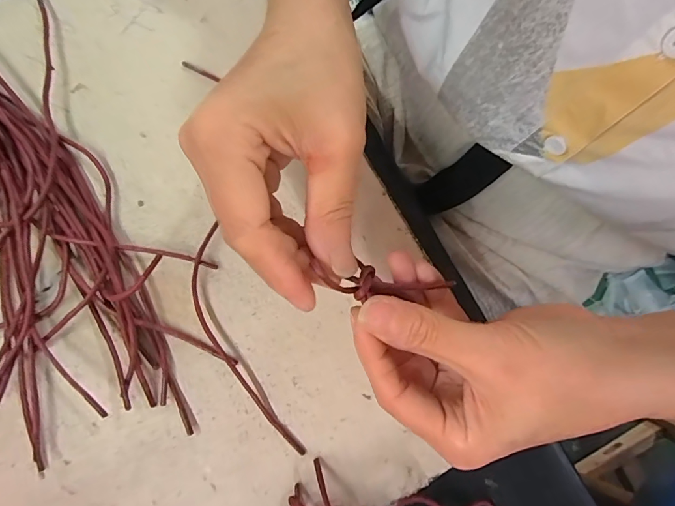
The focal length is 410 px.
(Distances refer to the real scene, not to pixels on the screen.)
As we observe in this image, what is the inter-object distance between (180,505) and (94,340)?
0.102 m

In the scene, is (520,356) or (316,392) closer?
(520,356)

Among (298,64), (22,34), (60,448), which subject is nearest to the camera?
(298,64)

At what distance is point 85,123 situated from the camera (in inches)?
10.16

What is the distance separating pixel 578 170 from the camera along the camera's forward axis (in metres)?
0.245

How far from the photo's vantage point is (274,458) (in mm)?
227

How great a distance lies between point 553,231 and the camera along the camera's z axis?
33.6cm

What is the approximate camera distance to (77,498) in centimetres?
22.0

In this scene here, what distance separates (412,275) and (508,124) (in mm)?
123

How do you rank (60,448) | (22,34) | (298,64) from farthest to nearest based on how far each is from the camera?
(22,34), (60,448), (298,64)

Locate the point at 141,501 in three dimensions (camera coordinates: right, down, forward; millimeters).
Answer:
(-105, 133, 221)

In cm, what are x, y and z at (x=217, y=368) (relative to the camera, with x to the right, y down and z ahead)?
(-6.8, 6.6, 23.5)

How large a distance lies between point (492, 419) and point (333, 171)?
11.9 centimetres

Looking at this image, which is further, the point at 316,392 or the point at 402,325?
the point at 316,392

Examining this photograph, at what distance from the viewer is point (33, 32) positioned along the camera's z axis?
0.886 feet

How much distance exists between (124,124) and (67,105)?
0.039m

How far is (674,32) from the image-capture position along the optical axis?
7.04 inches

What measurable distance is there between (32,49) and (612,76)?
0.341m

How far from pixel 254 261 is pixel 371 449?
14.1 centimetres

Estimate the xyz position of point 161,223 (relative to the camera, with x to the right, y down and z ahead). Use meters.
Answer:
(-0.106, -0.018, 0.249)

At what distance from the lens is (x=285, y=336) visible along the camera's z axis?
9.42 inches

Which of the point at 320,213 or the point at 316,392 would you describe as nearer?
the point at 320,213

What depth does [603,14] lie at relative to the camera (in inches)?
7.49
